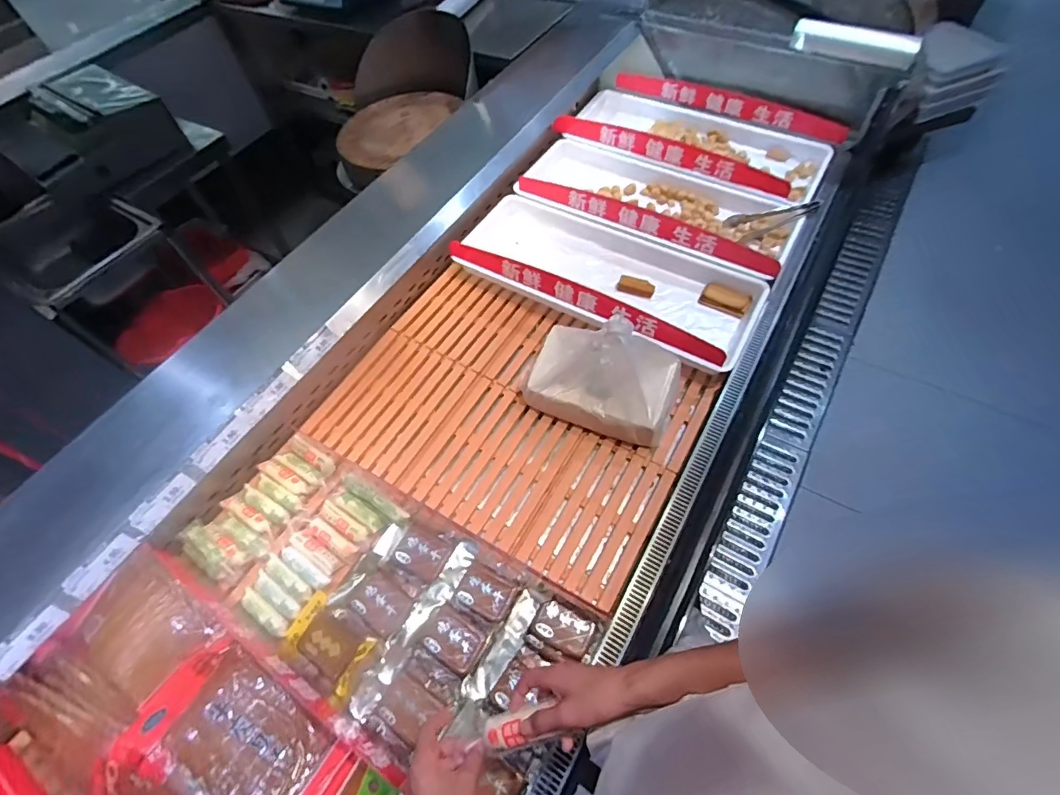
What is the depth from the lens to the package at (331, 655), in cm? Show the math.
Opposite edges: (291, 628), (359, 679)
Actual size parallel to the image plane ≈ 15.3 cm
Size in pixels = sqrt((359 - 291)^2 + (679 - 628)^2) = 85 px
Focal length ≈ 480 px
Depth = focal length * actual size / size in pixels = 480 * 15.3 / 85 = 86.4 cm
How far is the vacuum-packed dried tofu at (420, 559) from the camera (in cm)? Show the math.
Opposite edges: (444, 533), (402, 587)
Actual size parallel to the image plane ≈ 13.3 cm
Size in pixels = sqrt((444 - 402)^2 + (587 - 533)^2) = 68 px
Depth = focal length * actual size / size in pixels = 480 * 13.3 / 68 = 93.9 cm
